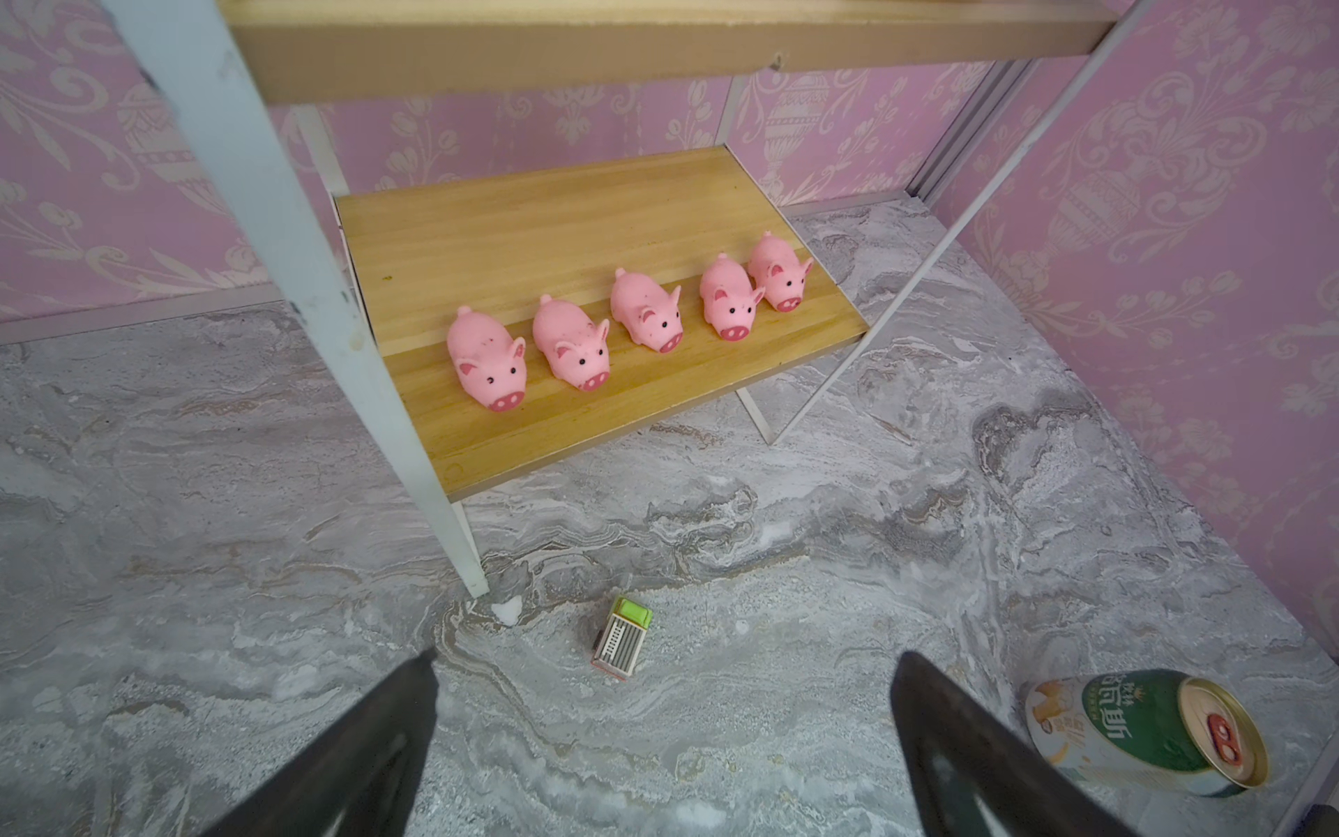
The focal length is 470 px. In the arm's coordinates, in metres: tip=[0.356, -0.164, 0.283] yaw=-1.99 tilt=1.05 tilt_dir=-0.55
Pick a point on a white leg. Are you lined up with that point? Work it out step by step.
White leg: pixel (326, 290)
Where the gripper would land if lowered straight down: (575, 715)
Gap right in the image ~ -0.079 m
Gap up in the image ~ 0.067 m
Image right, in the arm's axes = (cos(yaw), sin(yaw)) = (cos(-1.99), sin(-1.99)) = (-0.407, -0.913)
Image up, in the arm's axes = (-sin(yaw), cos(yaw)) = (0.913, -0.407)
Move = gap right * image right + gap up * image up = -0.079 * (-0.407, -0.913) + 0.067 * (0.913, -0.407) = (0.093, 0.045) m
Target = tip + move = (0.356, -0.164) + (0.093, 0.045) = (0.449, -0.119) m
Length of the move = sqrt(0.093**2 + 0.045**2) = 0.103 m
Lined up (within 0.02 m)? 0.103 >= 0.02, so no
